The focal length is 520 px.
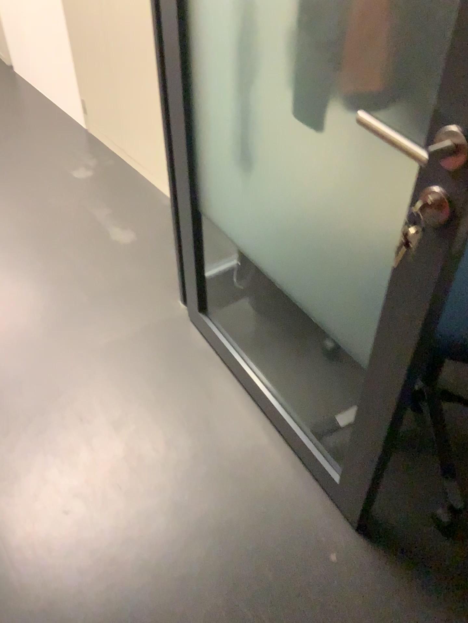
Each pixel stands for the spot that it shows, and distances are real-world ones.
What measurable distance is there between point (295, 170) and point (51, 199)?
189cm

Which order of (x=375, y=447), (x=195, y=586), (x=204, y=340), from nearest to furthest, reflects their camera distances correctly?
(x=375, y=447)
(x=195, y=586)
(x=204, y=340)

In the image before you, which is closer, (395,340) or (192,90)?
(395,340)

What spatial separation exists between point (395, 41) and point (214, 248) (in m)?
1.52

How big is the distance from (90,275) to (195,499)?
1.08 metres

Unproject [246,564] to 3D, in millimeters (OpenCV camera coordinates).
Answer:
(32, 635, 1273)

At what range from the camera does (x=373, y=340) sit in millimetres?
974

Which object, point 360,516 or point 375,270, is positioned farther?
point 360,516

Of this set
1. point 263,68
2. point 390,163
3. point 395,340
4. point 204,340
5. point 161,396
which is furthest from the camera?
point 204,340

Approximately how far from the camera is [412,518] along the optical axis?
136cm

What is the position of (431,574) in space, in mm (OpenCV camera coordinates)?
(478, 650, 1256)

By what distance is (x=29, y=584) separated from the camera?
4.10 feet

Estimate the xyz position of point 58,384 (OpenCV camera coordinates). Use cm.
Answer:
(-57, 26, 171)

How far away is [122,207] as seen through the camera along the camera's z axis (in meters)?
2.53

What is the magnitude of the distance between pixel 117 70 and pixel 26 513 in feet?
6.50

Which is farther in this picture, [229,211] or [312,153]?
[229,211]

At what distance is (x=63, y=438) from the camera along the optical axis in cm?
155

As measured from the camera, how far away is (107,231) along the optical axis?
237 cm

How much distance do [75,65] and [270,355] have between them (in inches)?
87.1

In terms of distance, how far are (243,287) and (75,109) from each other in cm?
215

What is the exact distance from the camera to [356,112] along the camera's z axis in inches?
32.8

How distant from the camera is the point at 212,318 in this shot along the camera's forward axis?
189cm

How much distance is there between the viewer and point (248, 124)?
3.95 ft
